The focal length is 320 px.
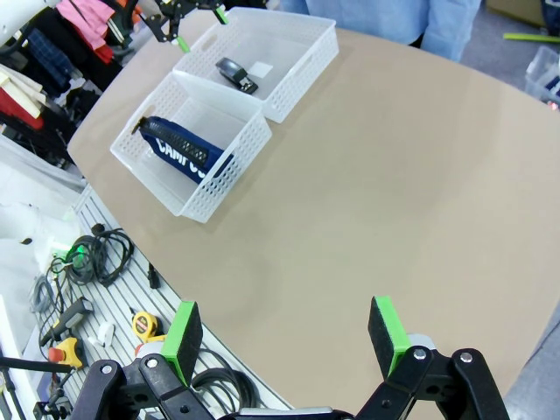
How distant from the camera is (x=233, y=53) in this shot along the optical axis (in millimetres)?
665

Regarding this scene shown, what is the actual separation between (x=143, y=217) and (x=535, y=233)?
66.5 centimetres

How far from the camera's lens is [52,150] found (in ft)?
6.67

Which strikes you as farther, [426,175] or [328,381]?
[426,175]

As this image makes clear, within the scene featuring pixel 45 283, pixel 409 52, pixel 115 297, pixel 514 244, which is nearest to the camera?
pixel 514 244

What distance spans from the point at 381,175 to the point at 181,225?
343 mm

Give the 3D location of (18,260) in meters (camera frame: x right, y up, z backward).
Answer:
(-1.674, -0.283, -1.531)

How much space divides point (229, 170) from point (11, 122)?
6.414 feet

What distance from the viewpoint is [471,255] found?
0.36 metres

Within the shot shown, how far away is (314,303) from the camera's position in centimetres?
41.4

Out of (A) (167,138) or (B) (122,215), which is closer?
(A) (167,138)

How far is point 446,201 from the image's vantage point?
39.2 centimetres

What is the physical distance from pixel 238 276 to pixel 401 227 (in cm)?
24.5

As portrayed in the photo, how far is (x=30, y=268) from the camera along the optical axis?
1.62 meters

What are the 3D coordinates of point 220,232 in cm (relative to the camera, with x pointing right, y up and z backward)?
(-9.6, -2.6, -50.7)

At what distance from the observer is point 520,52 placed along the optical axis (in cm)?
131.9

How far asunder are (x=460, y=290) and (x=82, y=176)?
8.712 feet

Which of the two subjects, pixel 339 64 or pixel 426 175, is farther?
pixel 339 64

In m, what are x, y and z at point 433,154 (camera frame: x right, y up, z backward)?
(0.222, 0.089, -0.421)

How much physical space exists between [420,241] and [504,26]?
6.720ft

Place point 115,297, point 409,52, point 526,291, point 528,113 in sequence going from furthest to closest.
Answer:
point 115,297 → point 409,52 → point 528,113 → point 526,291

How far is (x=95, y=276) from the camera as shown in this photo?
755 millimetres

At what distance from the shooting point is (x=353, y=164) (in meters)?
0.46
